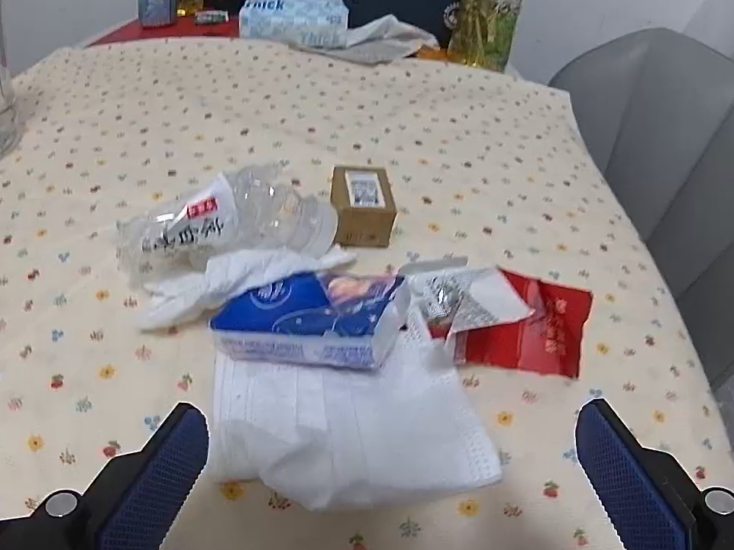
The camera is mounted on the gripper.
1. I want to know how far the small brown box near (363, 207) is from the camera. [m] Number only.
0.25
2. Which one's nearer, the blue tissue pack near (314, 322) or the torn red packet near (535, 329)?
blue tissue pack
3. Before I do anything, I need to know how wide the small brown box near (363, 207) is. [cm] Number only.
3
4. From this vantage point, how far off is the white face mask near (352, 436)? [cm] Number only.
16
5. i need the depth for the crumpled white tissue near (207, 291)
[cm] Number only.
18
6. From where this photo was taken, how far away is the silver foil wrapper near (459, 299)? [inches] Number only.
7
